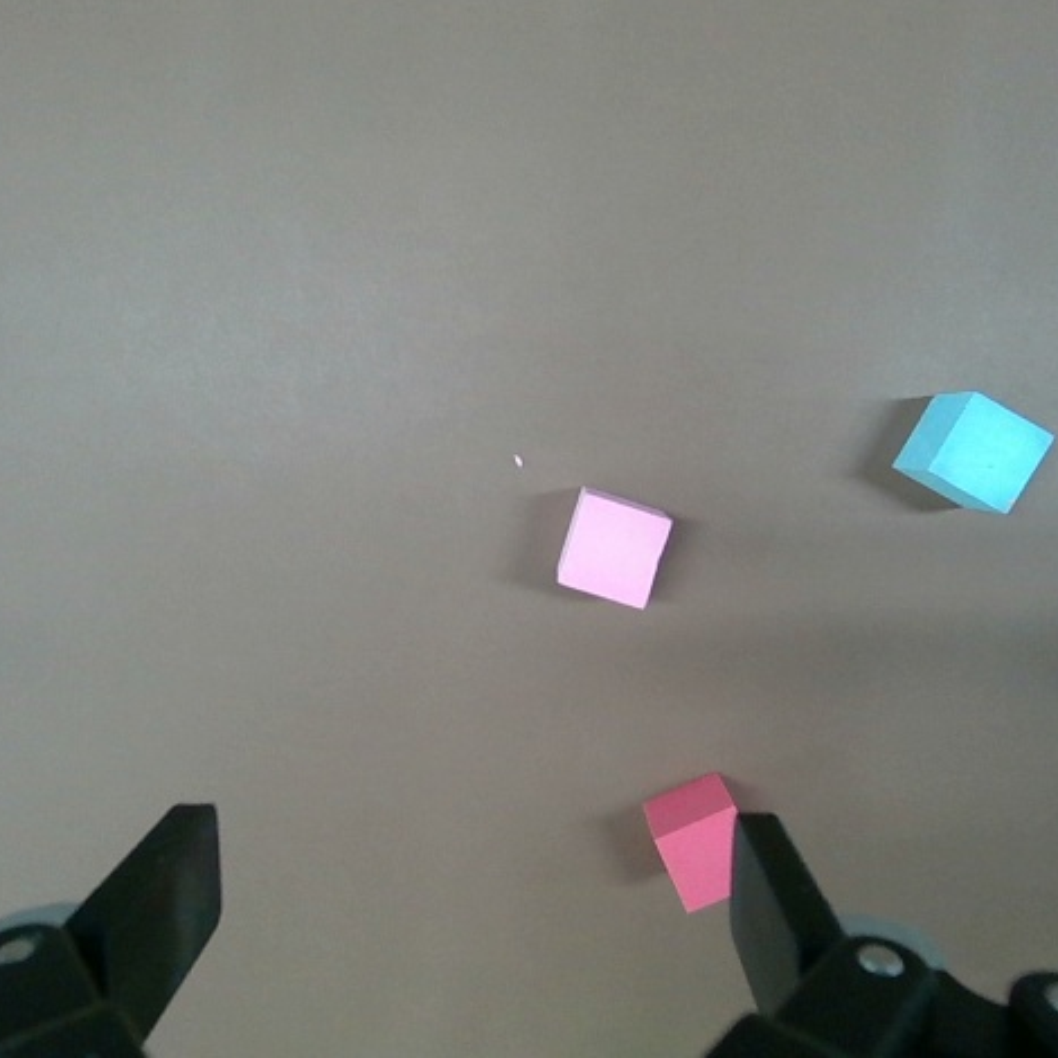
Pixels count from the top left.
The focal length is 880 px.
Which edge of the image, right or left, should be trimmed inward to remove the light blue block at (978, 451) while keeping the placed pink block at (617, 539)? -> right
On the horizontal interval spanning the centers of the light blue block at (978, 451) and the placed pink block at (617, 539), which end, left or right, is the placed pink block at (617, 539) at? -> left
